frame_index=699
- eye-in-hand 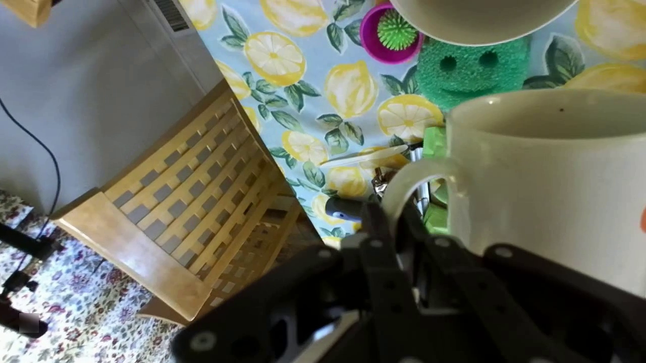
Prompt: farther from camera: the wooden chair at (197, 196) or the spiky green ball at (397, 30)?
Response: the wooden chair

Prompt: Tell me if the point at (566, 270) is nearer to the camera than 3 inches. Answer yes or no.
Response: no

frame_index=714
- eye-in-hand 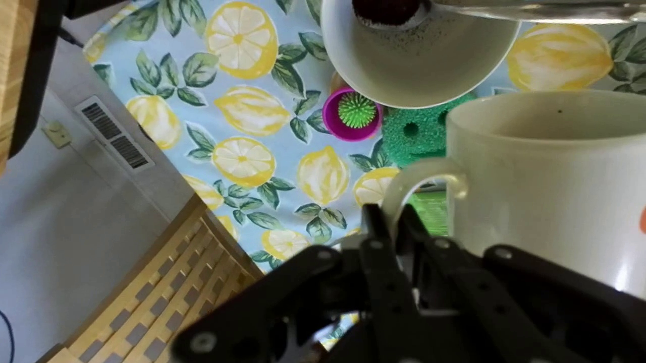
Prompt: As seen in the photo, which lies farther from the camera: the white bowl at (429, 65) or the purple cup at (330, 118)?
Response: the purple cup

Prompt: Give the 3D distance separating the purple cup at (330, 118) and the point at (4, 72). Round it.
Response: 15 inches

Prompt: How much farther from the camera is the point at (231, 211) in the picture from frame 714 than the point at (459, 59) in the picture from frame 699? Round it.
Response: 8 inches

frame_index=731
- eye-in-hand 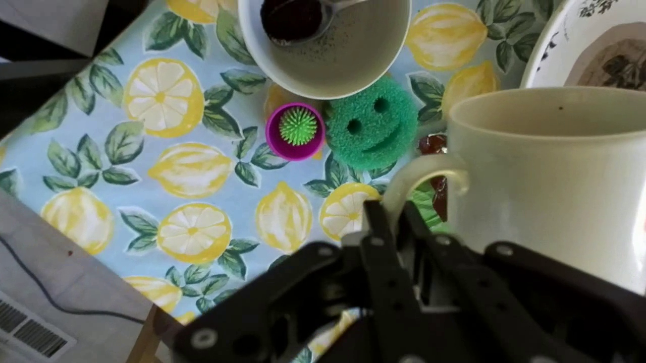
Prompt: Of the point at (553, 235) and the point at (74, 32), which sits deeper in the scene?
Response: the point at (74, 32)

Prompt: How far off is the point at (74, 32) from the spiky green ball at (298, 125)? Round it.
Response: 36 inches

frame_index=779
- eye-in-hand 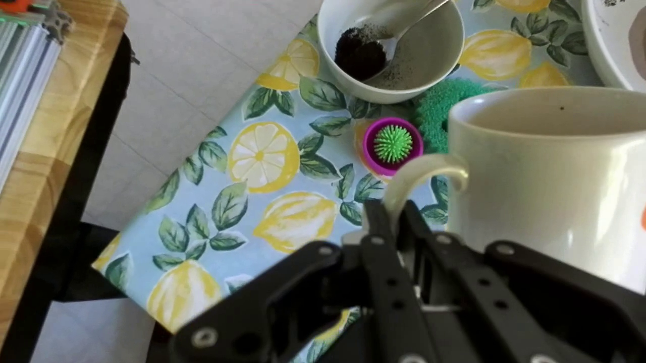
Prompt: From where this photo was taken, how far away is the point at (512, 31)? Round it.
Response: 18 inches

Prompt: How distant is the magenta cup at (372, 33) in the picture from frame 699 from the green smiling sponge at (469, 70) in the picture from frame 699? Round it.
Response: 4 inches

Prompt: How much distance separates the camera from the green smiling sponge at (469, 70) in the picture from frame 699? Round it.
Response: 13 inches

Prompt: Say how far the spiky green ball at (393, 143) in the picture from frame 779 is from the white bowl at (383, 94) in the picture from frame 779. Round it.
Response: 2 inches

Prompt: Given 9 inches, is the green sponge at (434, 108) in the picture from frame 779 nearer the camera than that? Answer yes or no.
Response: no

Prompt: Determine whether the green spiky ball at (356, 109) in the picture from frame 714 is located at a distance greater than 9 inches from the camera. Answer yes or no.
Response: yes

